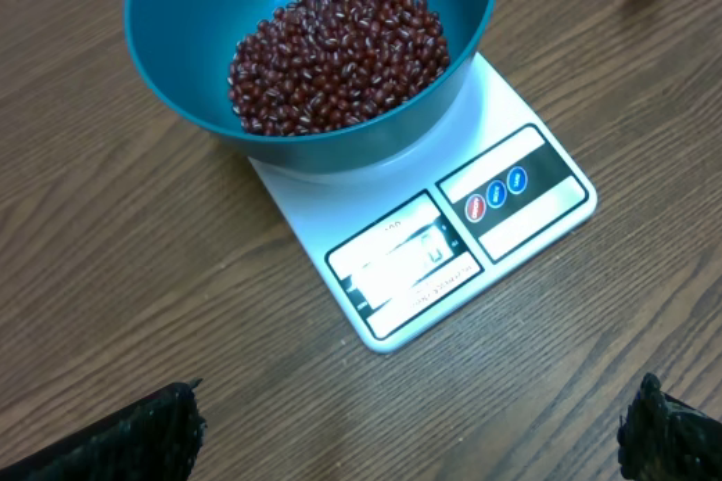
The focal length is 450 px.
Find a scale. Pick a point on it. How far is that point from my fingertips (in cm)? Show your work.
Where the fingertips would meet: pixel (416, 410), depth ≈ 9.5 cm
Scale: pixel (416, 226), depth ≈ 24.8 cm
Ahead = object depth - fingertip depth = 24.8 - 9.5 = 15.3 cm
Right of the fingertips ≈ -0.1 cm
Down from the fingertips ≈ -4.7 cm
Straight-line distance = √(ahead² + right² + down²) = √(15.3² + (-0.1)² + (-4.7)²) = 16.0 cm
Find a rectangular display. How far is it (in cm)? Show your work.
Pixel: (405, 262)
Opposite edges: (349, 300), (453, 229)
Size in the image = √((453 - 349)² + (300 - 229)²) = 126 px
Real size ≈ 6.8 cm
Depth = focal length · real size / size in the image = 450 · 6.8 / 126 = 24.3 cm
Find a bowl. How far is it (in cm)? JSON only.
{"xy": [186, 33], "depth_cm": 23.1}
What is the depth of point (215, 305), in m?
0.26
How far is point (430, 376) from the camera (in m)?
0.24
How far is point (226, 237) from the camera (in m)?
0.27
